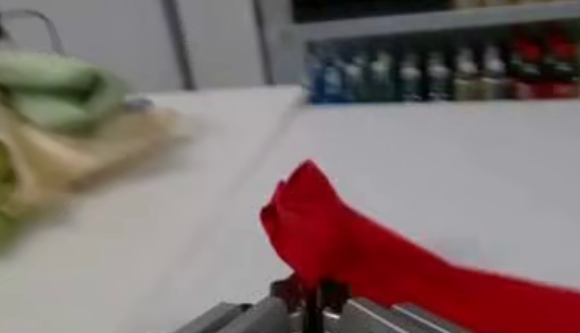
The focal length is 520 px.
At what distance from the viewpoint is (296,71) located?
5.071 feet

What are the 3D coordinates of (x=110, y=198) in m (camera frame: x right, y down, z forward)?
(-0.185, 0.033, 0.529)

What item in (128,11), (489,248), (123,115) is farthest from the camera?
(128,11)

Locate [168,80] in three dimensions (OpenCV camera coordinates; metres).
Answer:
(-0.541, -0.381, 2.296)

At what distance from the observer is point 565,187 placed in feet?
1.383

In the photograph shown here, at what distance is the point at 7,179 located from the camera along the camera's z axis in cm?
49.3

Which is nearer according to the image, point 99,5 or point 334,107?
point 334,107

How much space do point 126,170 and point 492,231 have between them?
39.3cm

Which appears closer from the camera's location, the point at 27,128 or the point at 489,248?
the point at 489,248

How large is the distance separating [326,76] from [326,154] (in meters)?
1.001

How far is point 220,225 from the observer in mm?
454

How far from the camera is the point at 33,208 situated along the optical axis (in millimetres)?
512

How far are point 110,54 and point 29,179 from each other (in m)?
1.959

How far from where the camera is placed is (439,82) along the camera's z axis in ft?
4.525

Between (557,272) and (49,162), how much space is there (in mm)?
470

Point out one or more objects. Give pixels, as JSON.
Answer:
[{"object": "shirt", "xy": [450, 307]}]

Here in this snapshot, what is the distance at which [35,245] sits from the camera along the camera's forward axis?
1.542 feet

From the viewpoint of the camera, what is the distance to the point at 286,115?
2.153 ft
